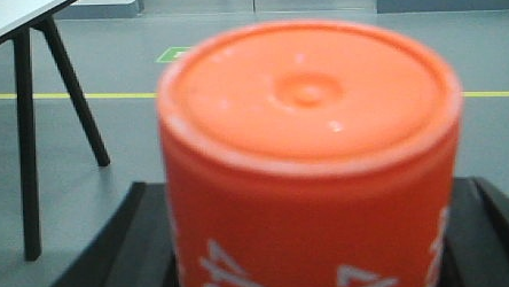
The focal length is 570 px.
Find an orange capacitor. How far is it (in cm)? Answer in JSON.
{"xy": [308, 132], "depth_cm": 7.4}
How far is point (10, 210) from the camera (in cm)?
198.2
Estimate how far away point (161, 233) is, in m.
0.096
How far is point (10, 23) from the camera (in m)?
1.532
